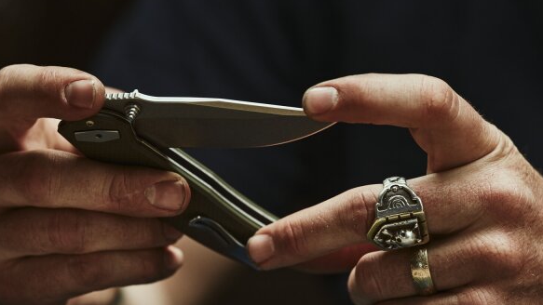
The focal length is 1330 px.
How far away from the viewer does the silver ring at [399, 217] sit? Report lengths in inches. about 20.3 inches
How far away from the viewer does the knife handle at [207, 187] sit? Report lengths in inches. about 20.9 inches
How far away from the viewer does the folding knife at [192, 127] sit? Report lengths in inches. about 20.1 inches
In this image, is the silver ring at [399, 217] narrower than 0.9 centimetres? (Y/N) N
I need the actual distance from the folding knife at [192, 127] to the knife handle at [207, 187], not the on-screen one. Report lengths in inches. about 1.2 inches
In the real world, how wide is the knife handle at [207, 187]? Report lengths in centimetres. about 2.7 centimetres
